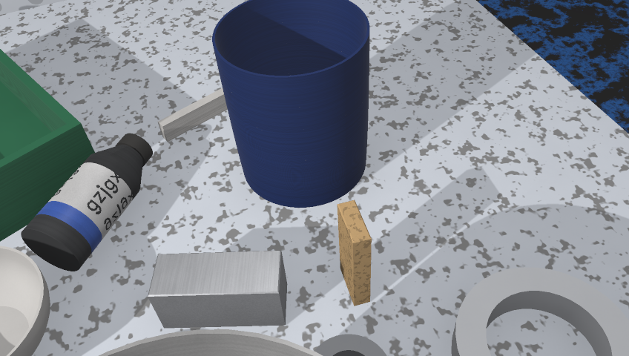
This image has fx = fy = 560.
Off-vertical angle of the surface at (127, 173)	30°
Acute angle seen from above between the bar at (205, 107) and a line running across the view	40°
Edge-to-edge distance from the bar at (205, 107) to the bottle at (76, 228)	3.5 cm
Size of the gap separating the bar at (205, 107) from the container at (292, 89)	5.5 cm
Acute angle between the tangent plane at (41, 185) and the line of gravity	0°
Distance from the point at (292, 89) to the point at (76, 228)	19.6 cm
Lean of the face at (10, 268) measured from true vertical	26°
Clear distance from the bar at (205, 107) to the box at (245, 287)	16.9 cm
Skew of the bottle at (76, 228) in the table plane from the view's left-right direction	69°
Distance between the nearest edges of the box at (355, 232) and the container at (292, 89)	6.5 cm
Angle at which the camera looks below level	47°
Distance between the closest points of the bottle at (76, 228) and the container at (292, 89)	7.7 cm
